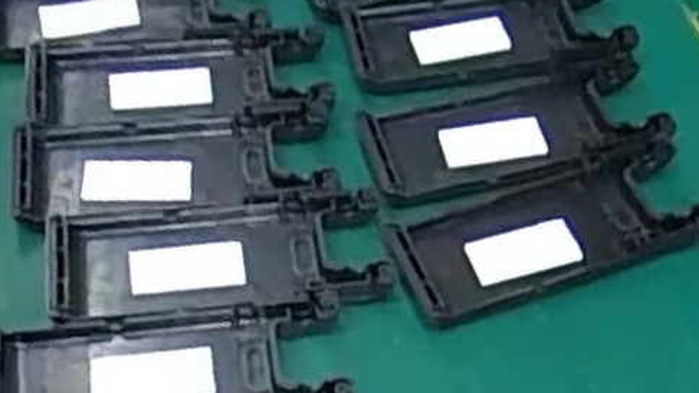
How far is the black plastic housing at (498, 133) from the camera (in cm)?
38.3
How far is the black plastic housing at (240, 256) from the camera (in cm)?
34.6
